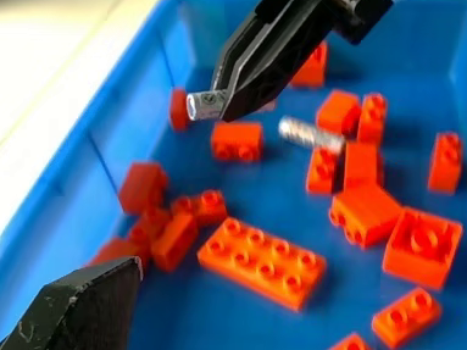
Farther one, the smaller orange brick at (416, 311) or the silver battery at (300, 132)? silver battery
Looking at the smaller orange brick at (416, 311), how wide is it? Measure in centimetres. 1.7
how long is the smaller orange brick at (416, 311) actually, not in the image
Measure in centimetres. 2.9
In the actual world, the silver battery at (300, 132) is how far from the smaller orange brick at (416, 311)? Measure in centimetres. 13.5
